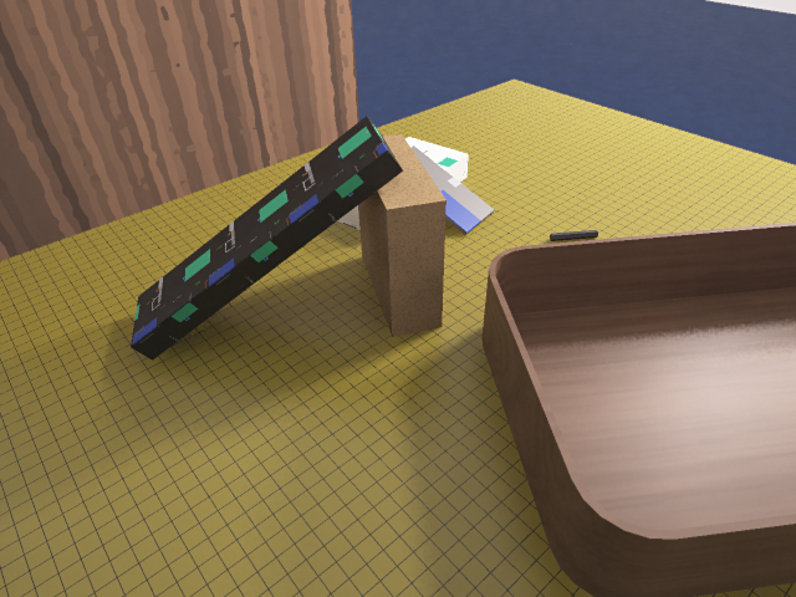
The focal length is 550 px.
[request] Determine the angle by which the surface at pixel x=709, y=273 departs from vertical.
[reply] 0 degrees.
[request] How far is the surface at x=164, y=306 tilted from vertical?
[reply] 58 degrees.
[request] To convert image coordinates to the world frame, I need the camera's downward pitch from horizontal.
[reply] 40 degrees.
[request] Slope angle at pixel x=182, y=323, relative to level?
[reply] 90 degrees.
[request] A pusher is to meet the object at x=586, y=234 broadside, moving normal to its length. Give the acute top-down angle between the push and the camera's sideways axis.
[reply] 85 degrees.
